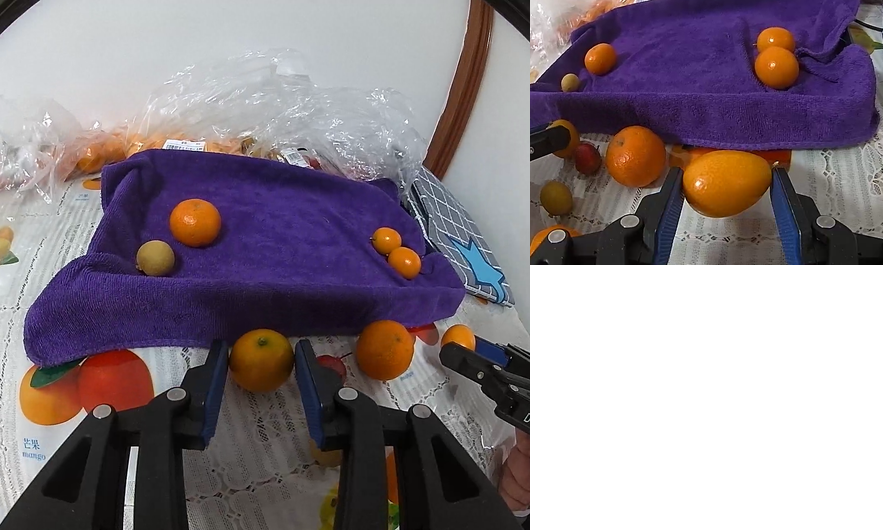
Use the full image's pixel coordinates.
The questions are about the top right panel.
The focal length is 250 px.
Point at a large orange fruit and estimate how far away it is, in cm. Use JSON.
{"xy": [726, 183], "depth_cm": 10.2}
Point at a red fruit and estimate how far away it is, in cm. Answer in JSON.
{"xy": [587, 158], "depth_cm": 16.4}
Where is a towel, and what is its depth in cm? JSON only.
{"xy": [706, 78], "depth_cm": 21.9}
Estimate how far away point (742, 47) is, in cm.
22.8
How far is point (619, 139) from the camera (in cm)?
14.9
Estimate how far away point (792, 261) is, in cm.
6.8
